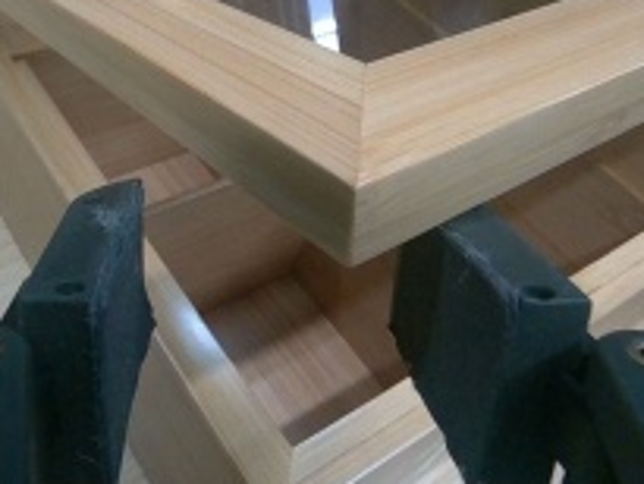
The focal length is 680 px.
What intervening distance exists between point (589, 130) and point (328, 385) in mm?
145

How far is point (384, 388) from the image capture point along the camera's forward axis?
232 mm

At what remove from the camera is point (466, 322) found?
0.084m

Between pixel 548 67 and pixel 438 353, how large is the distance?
0.146 feet

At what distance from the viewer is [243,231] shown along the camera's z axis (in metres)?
0.205

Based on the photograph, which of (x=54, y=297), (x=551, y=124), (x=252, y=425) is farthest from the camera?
(x=252, y=425)

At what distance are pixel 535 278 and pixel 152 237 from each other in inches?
4.68

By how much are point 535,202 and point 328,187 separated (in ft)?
0.583

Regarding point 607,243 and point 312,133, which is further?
point 607,243

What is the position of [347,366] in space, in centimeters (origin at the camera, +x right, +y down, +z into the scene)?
(0.7, 4.1, 23.4)

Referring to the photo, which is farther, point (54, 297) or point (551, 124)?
point (551, 124)

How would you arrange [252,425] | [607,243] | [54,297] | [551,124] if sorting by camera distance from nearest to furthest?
[54,297] → [551,124] → [252,425] → [607,243]

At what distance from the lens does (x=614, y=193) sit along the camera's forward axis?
0.727ft

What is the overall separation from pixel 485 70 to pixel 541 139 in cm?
1.3

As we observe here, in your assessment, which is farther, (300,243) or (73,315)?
(300,243)

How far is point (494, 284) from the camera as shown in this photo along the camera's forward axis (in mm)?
79

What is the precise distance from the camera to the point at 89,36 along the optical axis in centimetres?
12.0

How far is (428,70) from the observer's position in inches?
3.93

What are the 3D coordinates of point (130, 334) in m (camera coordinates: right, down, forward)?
(-0.025, 0.012, 0.087)

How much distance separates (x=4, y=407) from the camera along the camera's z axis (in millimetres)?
58

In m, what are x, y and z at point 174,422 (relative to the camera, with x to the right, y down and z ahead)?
(-0.035, 0.042, 0.157)

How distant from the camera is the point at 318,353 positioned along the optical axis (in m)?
0.235

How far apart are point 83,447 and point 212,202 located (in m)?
0.112
